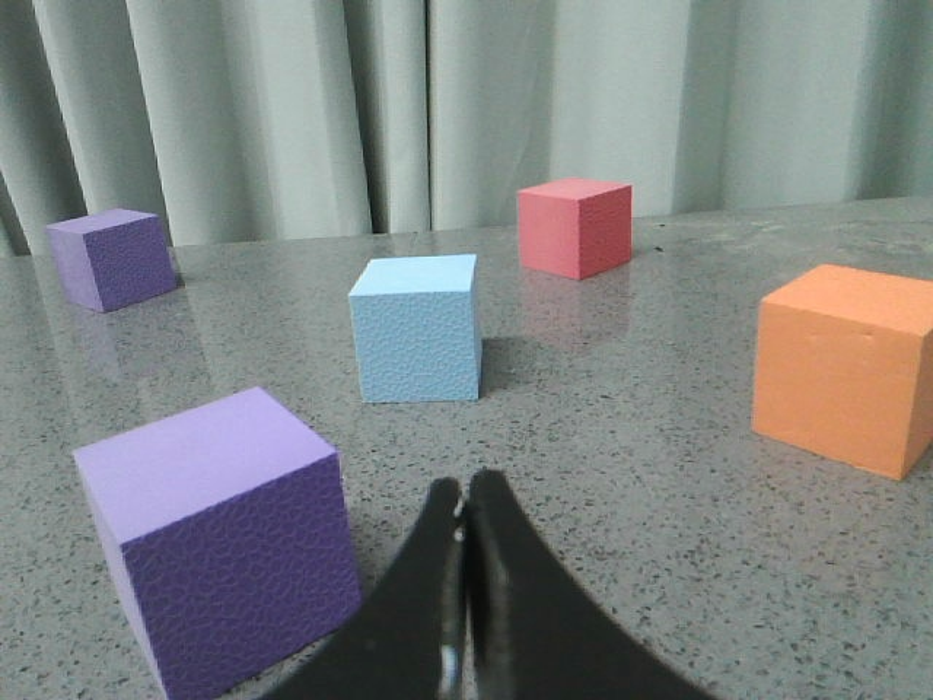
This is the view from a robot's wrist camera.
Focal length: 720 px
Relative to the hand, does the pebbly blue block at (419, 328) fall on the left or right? Looks like left.
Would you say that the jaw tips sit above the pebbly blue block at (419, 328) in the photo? No.
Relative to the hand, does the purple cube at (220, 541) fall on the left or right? Looks like left.
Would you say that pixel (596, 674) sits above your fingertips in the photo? No.
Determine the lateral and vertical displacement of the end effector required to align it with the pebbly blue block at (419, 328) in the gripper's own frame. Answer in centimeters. It's 2.6 centimeters left and 5.1 centimeters down in the gripper's frame.
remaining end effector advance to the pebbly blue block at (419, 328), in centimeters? Estimated 23.3 centimeters.
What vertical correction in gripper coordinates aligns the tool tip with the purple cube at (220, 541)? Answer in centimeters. The TCP, moving up or down in the gripper's frame to center on the purple cube at (220, 541), needs to go 5.1 centimeters down.
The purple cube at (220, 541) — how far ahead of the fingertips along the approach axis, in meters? Roughly 0.066 meters ahead of the tips.
